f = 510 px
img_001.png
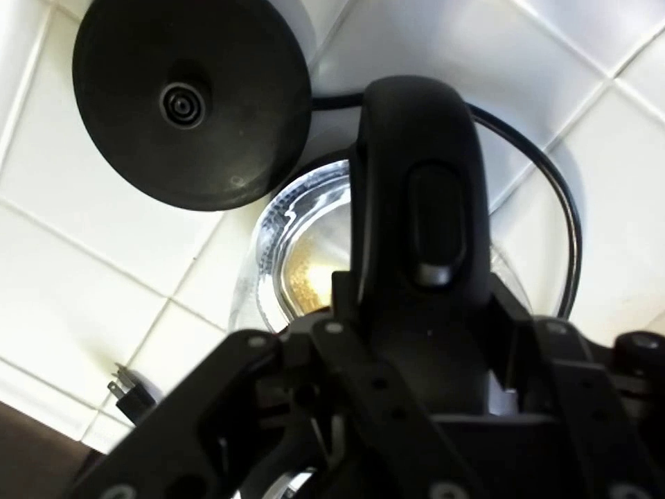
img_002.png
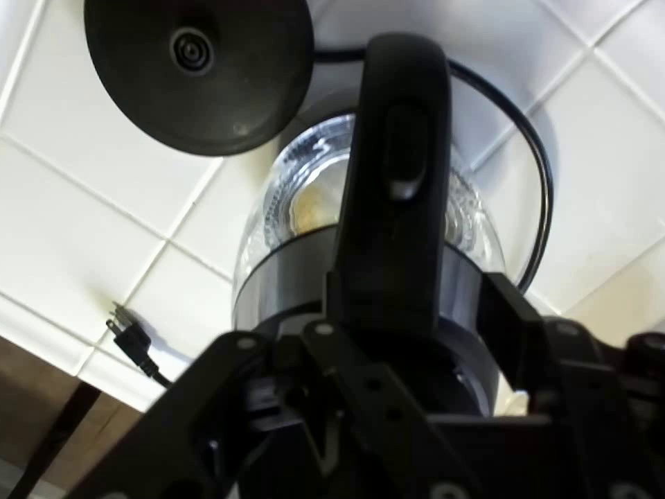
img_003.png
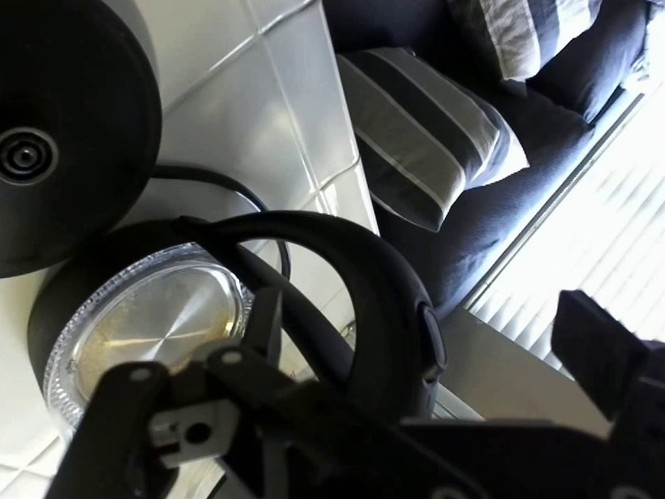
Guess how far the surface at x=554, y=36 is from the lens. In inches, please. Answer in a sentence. Relative to the camera, the surface at x=554, y=36 sits at a depth of 49.0 inches.
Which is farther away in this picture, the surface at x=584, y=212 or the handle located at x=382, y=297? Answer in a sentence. As for the surface at x=584, y=212 and the handle located at x=382, y=297, the farther away is the surface at x=584, y=212.
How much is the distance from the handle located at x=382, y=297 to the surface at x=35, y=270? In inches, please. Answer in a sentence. Going straight from the handle located at x=382, y=297 to the surface at x=35, y=270 covers 7.3 inches.
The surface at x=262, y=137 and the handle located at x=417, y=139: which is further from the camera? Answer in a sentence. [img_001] Of the surface at x=262, y=137 and the handle located at x=417, y=139, the more remote from the camera is the surface at x=262, y=137.
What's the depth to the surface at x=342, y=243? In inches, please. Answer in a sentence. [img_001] Seen from the camera, the surface at x=342, y=243 lies at a depth of 12.8 inches.
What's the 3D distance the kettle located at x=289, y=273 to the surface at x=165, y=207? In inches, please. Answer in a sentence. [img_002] The direct distance between the kettle located at x=289, y=273 and the surface at x=165, y=207 works out to 9.7 inches.
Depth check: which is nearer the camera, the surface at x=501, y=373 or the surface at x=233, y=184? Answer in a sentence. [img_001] The nearer to the camera, of the surface at x=501, y=373 and the surface at x=233, y=184, is the surface at x=501, y=373.
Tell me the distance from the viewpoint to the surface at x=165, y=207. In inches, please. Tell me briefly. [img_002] The surface at x=165, y=207 is at a depth of 16.4 inches.
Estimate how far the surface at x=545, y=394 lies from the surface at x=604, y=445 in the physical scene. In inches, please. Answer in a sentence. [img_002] The actual distance between the surface at x=604, y=445 and the surface at x=545, y=394 is close to 1.3 inches.
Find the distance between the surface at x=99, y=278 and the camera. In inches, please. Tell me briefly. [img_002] The surface at x=99, y=278 sits 18.1 inches from the camera.
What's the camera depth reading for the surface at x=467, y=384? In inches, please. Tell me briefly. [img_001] The surface at x=467, y=384 sits 6.0 inches from the camera.
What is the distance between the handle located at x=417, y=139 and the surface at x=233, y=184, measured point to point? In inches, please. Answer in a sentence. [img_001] The actual distance between the handle located at x=417, y=139 and the surface at x=233, y=184 is close to 7.6 inches.
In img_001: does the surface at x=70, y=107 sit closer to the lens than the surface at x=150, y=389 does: Yes.
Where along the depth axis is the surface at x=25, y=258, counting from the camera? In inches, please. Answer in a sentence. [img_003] The camera is separated from the surface at x=25, y=258 by 10.2 inches.
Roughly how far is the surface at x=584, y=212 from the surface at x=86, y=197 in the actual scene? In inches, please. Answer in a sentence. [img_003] The real-world distance between the surface at x=584, y=212 and the surface at x=86, y=197 is approximately 61.7 inches.
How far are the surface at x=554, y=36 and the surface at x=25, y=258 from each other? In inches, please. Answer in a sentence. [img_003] A string stretched from the surface at x=554, y=36 to the surface at x=25, y=258 would measure 51.8 inches.
